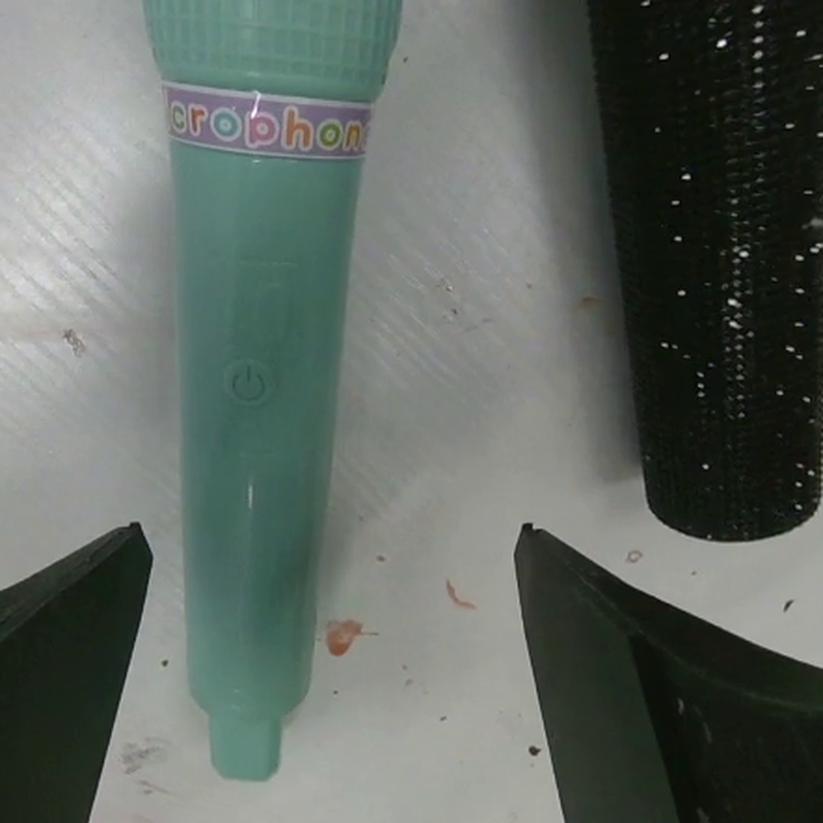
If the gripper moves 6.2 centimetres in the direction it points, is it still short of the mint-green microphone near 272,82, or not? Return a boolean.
false
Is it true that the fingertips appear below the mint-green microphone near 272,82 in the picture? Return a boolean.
true
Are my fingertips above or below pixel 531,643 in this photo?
above
